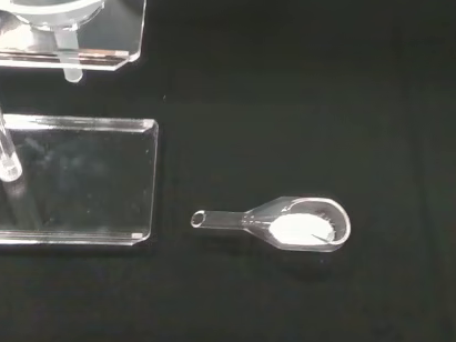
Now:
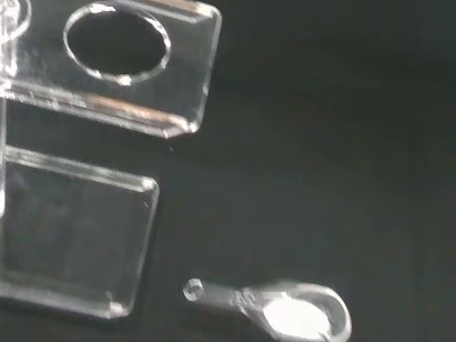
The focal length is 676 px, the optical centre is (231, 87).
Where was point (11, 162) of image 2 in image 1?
[22, 129]
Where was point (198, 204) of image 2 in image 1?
[199, 134]
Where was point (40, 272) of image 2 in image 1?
[64, 218]
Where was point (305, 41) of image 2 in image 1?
out of view
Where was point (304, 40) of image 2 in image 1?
out of view
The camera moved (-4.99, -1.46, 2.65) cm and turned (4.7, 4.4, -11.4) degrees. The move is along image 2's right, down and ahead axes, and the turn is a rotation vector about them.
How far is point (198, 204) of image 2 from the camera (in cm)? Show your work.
Match in image 1: (199, 134)
Lens distortion: small
Without the rotation = (199, 134) rotated by (-4.7, -4.4, 11.4) degrees = (132, 178)
Shift in x = 132 - 198 = -66 px
Pixels from centre = 132 - 231 = -99 px
Depth = (focal length * move right - pixels from centre * move ahead) / shift = (676 * (-4.99) - (-99) * 2.65) / (-66) = (-3373.24 - (-262.35)) / (-66) = -3110.89 / (-66) = 47.1 cm
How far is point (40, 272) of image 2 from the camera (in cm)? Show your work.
Match in image 1: (64, 218)
Lens distortion: small
Without the rotation = (64, 218) rotated by (-4.7, -4.4, 11.4) degrees = (-25, 237)
Shift in x = -25 - 40 = -65 px
Pixels from centre = -25 - 231 = -256 px
Depth = (focal length * move right - pixels from centre * move ahead) / shift = (676 * (-4.99) - (-256) * 2.65) / (-65) = (-3373.24 - (-678.4)) / (-65) = -2694.84 / (-65) = 41.5 cm
